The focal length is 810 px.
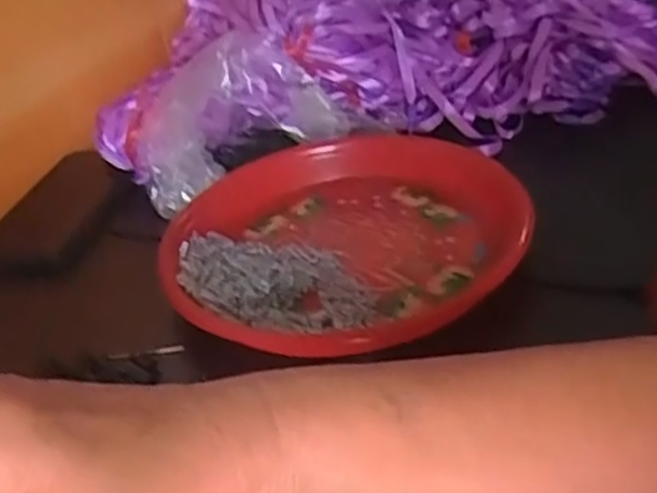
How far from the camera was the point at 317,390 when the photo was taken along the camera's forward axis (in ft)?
0.86

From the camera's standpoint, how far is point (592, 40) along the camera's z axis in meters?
0.68

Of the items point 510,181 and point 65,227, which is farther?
point 65,227

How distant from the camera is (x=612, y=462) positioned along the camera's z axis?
0.28 metres

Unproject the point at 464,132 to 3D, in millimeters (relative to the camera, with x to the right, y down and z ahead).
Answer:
(114, -95, 674)

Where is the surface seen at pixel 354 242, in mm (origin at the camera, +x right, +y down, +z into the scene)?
(17, -3, 546)

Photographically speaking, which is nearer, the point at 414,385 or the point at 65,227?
the point at 414,385

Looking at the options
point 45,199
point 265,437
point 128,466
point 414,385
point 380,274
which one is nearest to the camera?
point 128,466

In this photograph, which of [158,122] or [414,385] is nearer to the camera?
[414,385]

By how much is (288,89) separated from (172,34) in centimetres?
25.8

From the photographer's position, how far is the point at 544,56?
0.66m

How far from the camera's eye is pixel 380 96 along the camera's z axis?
0.68m

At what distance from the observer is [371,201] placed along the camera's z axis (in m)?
0.59

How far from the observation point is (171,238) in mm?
547

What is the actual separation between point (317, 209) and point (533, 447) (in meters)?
0.34

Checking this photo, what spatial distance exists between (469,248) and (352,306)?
0.311ft

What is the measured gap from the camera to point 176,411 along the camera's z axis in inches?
9.31

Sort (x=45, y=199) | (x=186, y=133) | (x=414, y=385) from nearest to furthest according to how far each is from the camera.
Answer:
(x=414, y=385) < (x=186, y=133) < (x=45, y=199)

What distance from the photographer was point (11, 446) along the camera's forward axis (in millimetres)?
197

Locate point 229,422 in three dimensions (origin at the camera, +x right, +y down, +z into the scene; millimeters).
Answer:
(-29, 52, 241)

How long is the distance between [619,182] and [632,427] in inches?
36.85

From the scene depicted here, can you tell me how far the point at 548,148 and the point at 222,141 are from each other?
564 mm

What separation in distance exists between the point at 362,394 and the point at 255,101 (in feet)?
1.42
